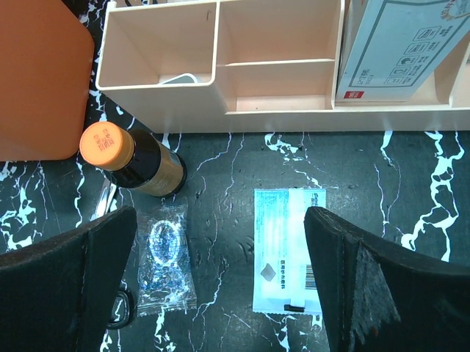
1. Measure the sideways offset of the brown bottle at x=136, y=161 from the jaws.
2.3in to the left
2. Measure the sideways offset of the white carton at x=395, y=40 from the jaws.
3.7in to the right
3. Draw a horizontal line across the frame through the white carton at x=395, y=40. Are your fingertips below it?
yes
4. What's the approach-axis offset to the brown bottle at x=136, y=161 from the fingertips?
approx. 2.0in
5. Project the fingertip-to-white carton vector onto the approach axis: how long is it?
approx. 2.7in
